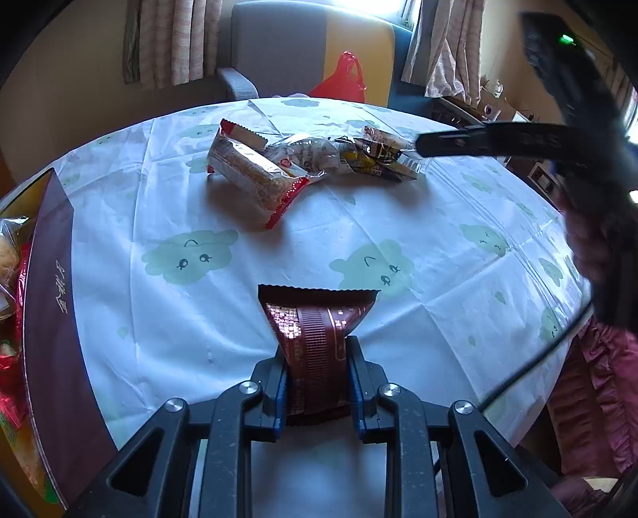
<question>Measure the white cloth @ <398, 207> to the spot at <249, 312>, straight line. Give it in cm.</question>
<answer>I get 16.1 cm.</answer>
<question>Is the white cloth @ <398, 207> out past 10 cm from the camera?</question>
<answer>Yes.</answer>
<question>What's the distance from my viewpoint to the spot at <282, 181>? Give it in cm.</question>
<answer>Estimated at 15.0 cm.</answer>
<question>How far is the spot at <506, 271> from me, looking through this camera? Give it in cm.</question>
<answer>The spot at <506, 271> sits about 18.5 cm away.</answer>
<question>Depth to the spot at <249, 312>, please. Give it in cm.</question>
<answer>About 12.6 cm from the camera.</answer>
<question>Camera distance of the spot at <347, 343>? Give it in cm.</question>
<answer>10.3 cm, roughly.</answer>
<question>Which is farther from the spot the photo was taken from, the spot at <326, 372> or the spot at <496, 242>?</question>
<answer>The spot at <496, 242> is deeper.</answer>
<question>Calculate the distance from the spot at <506, 271> to the spot at <496, 242>. Give it in cm.</question>
<answer>That's roughly 4.2 cm.</answer>
